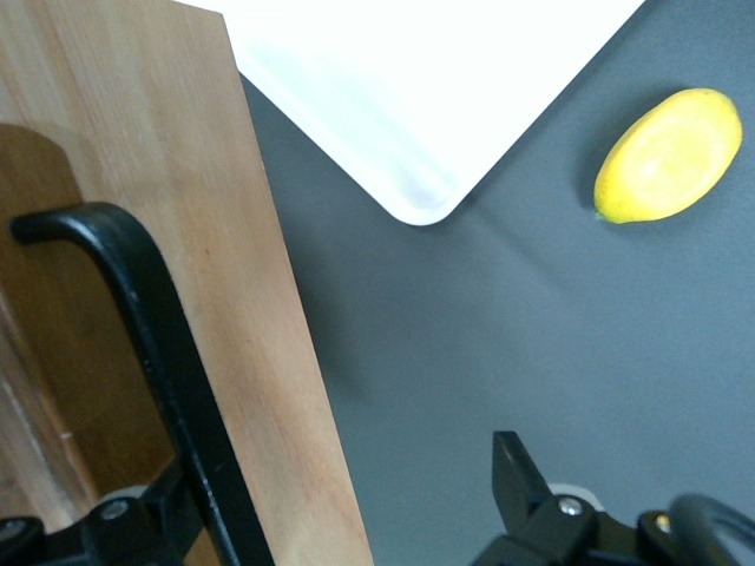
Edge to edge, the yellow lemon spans 5.6cm.
